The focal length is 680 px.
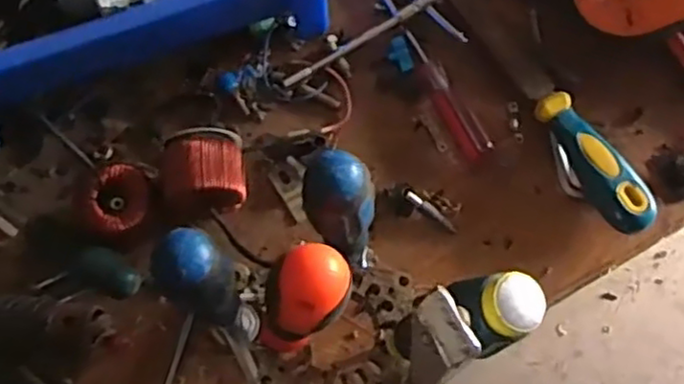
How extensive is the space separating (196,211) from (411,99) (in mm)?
173

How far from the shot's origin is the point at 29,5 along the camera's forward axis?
0.460 metres

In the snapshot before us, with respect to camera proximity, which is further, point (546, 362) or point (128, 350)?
point (546, 362)

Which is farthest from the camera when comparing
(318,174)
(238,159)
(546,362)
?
(546,362)

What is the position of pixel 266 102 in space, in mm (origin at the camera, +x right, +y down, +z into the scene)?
(-54, -65, 501)

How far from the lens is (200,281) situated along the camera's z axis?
0.273m

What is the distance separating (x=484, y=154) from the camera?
1.529 ft

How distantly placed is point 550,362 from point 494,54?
2.473ft

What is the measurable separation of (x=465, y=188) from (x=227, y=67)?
19.6 cm

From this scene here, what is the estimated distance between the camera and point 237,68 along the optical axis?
50.7cm

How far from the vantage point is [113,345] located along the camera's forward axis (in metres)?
0.447

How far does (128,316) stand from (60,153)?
0.130 m

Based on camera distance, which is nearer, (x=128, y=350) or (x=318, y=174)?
(x=318, y=174)

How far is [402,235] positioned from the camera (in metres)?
0.461

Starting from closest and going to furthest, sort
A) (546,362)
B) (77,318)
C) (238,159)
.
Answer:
(77,318) < (238,159) < (546,362)

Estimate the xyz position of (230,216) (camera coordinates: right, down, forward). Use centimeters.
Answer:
(-7.5, 1.7, 46.9)

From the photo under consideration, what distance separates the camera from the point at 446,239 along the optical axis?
461 mm

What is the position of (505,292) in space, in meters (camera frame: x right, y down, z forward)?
(0.061, 0.038, 0.251)

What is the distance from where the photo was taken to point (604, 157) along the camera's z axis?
43.5 centimetres

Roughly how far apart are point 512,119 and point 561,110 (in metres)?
0.039

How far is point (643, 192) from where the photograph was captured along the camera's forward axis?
0.428m

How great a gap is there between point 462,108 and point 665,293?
2.741 ft
